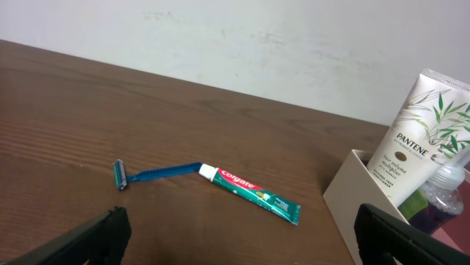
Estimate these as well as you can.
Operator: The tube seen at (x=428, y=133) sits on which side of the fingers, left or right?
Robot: right
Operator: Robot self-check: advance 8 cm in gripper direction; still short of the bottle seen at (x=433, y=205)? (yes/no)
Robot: yes
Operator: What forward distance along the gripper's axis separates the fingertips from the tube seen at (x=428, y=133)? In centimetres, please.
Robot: 13.9
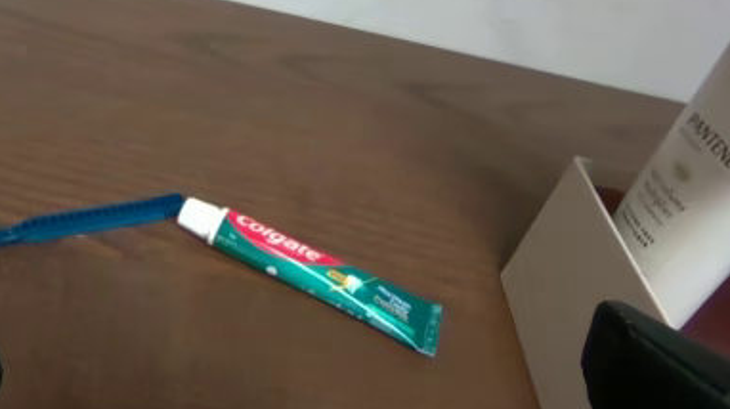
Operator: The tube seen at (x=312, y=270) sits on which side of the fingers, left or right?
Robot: right
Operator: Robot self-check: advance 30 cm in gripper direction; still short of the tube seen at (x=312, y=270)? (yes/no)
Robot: no
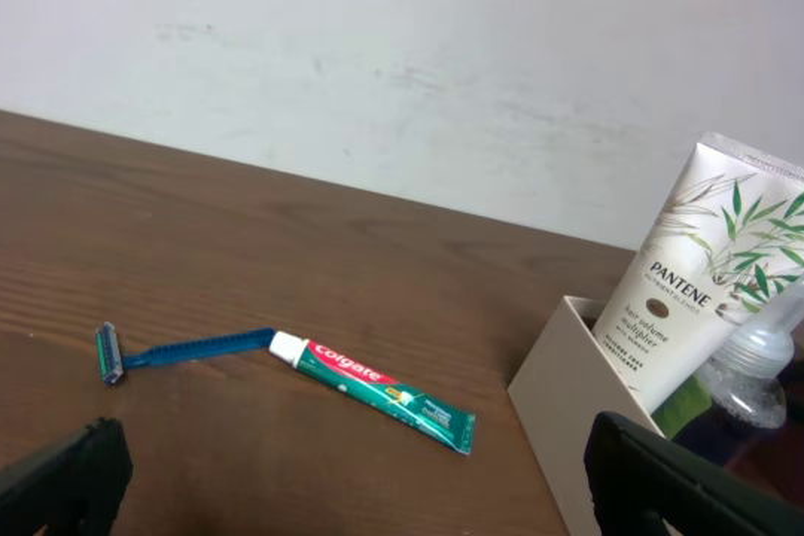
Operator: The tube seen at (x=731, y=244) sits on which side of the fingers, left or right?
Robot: right
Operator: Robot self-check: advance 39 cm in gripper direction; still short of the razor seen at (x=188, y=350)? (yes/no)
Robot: no
